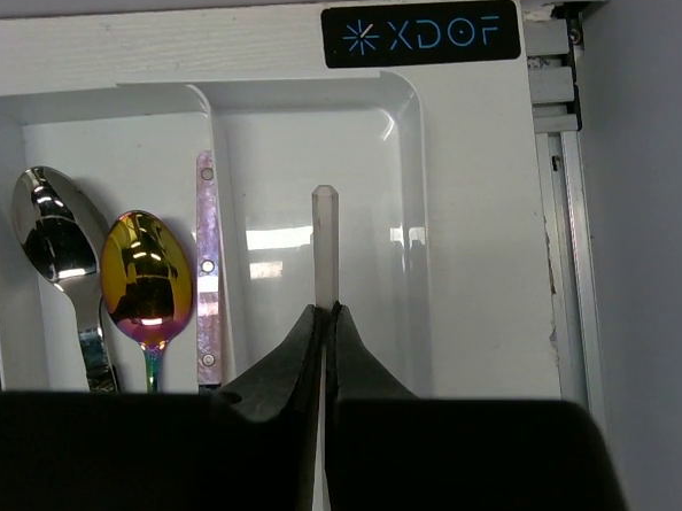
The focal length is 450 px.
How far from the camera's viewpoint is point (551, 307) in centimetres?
24.9

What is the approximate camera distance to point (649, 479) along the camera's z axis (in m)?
0.259

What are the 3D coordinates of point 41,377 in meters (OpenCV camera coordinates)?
(-0.148, 0.060, 0.221)

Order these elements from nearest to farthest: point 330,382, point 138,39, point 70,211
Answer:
point 330,382
point 70,211
point 138,39

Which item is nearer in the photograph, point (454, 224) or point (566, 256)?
point (454, 224)

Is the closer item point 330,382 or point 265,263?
point 330,382

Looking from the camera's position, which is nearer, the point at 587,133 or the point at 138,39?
the point at 138,39

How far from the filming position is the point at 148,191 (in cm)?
23.1

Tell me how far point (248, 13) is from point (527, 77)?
0.517ft

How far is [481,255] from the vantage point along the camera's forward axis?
0.247 metres

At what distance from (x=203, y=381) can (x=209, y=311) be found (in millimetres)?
35

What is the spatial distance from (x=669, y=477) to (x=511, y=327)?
126 millimetres

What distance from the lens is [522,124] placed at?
0.251m

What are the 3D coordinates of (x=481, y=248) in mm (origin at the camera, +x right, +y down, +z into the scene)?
(78, -4, 247)

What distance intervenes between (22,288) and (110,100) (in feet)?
0.326

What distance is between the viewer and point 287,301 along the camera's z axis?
236 mm

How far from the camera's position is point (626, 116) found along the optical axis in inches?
10.18

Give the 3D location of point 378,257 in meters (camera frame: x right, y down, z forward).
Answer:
(0.020, 0.001, 0.241)

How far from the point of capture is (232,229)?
232 millimetres

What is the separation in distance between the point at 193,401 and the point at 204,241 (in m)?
0.200

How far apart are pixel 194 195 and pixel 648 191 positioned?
0.248m

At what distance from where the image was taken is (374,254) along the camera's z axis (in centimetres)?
24.1

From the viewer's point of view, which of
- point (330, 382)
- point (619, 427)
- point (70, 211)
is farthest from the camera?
point (619, 427)
